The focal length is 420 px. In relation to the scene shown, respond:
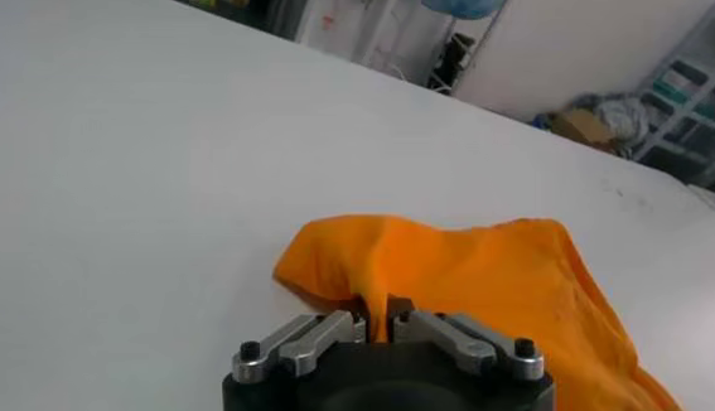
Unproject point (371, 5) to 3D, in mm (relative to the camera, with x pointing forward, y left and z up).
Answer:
(1445, -48, 698)

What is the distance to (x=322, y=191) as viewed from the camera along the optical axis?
1.079 feet

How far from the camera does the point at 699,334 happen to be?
0.412 metres

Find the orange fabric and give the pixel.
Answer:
(380, 308)

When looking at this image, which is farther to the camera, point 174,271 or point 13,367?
point 174,271

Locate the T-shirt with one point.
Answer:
[489,285]

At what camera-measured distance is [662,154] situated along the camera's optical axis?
262.8cm

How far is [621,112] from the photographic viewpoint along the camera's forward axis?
2349 mm

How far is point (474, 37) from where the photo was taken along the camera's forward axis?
199.3cm

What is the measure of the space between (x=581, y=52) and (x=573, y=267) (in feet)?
7.524

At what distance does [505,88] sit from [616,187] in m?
1.767

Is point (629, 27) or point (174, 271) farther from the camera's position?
point (629, 27)

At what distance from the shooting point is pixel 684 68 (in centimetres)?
241.3

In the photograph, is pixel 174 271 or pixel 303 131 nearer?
pixel 174 271

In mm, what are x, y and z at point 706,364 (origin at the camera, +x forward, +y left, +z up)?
(377, -319, -145)

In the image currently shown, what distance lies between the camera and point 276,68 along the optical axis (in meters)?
0.461

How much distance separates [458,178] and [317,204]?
0.195 metres

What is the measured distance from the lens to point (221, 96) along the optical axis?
0.370m

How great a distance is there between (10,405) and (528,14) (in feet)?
7.553
